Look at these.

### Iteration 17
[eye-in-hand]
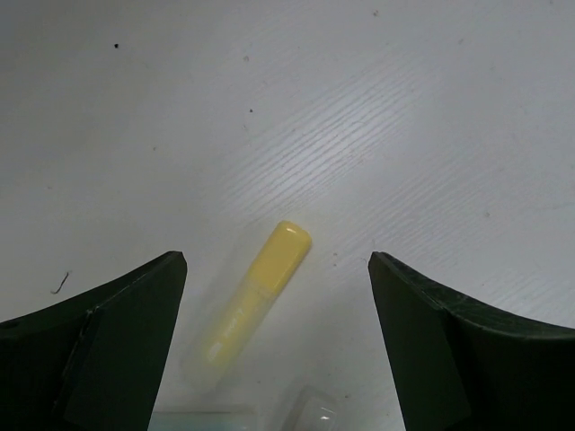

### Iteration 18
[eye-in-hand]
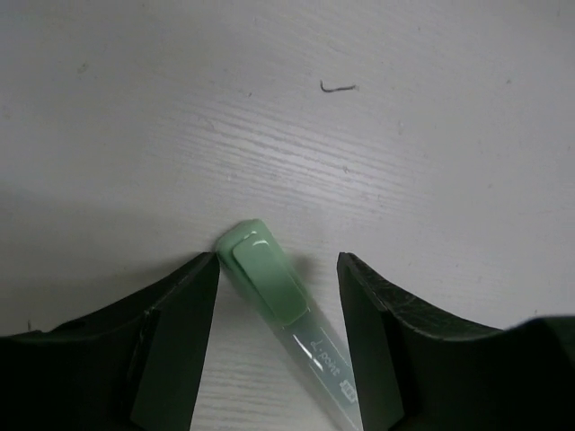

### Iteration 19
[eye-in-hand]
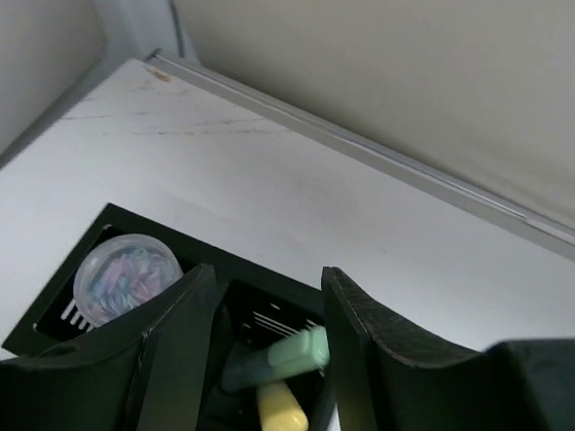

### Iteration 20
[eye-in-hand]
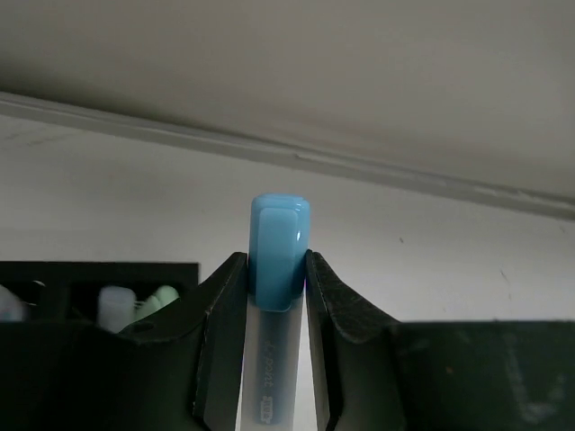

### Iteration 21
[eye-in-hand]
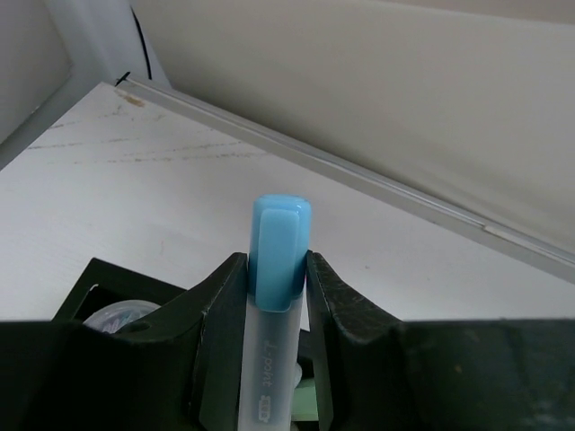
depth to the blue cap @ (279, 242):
5.3 inches
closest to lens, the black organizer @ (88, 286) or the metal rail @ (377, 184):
the black organizer
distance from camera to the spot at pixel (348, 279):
14.4 inches
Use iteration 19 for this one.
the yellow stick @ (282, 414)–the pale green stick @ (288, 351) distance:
1.7 inches
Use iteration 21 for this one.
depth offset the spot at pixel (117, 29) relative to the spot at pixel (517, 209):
3.6 inches
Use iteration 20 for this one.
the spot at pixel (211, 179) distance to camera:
17.8 inches
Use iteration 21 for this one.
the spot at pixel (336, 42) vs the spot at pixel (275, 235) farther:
the spot at pixel (336, 42)
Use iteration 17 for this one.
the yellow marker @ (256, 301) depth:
8.4 inches
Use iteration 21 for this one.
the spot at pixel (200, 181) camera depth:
15.9 inches
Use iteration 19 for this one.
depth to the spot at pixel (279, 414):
8.0 inches
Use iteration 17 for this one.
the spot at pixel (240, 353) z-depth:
8.8 inches
